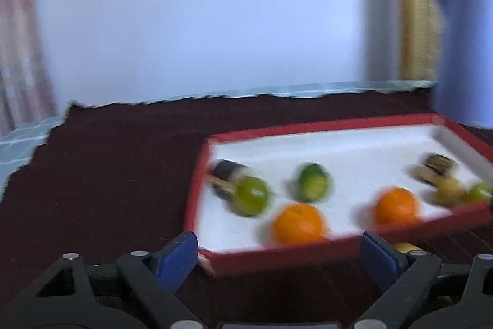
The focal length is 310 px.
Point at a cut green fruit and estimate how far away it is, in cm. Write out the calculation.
Pixel: (313, 183)
Edges: (297, 183), (330, 183)
Apparent size = 330 − 297 = 33 px
Actual size ≈ 3.2 cm
Depth = focal length × actual size ÷ apparent size = 310 × 3.2 ÷ 33 = 30.1 cm
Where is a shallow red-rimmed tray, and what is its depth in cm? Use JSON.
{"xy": [374, 155], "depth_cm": 37.7}
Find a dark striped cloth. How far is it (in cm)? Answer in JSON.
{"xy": [104, 191], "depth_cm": 34.0}
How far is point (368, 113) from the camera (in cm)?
51.1
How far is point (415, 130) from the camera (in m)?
0.404
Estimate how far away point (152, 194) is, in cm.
33.2
